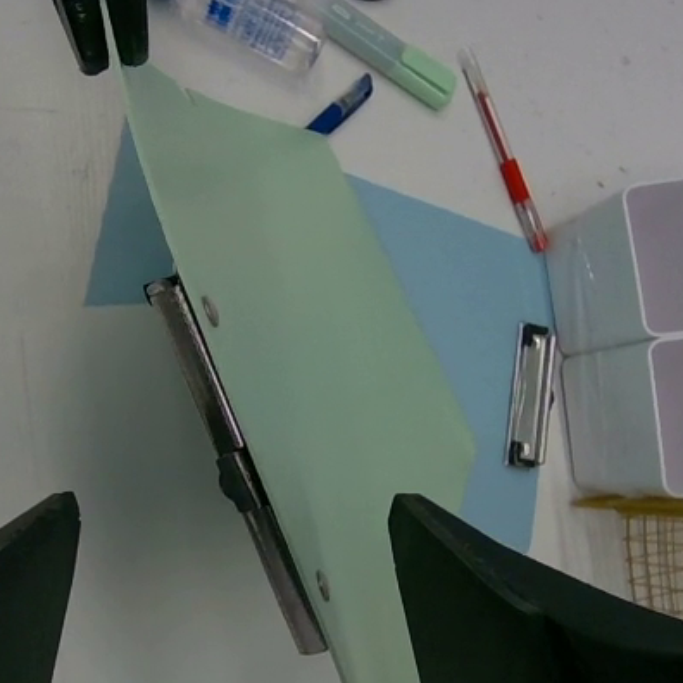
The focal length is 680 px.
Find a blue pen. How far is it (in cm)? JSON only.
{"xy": [349, 102], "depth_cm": 42.1}
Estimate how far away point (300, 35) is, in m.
0.395
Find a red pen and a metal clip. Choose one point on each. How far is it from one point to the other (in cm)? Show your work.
Red pen: at (511, 169), depth ≈ 45.7 cm
Metal clip: at (533, 373), depth ≈ 45.3 cm
Gap across the image ≈ 13.9 cm
Depth gap = 45.7 - 45.3 = 0.4 cm
Straight-line distance = √(gap across the image² + depth gap²) = √(13.9² + 0.4²) = 13.9 cm
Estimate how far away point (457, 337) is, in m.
0.438
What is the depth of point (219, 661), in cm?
36.6
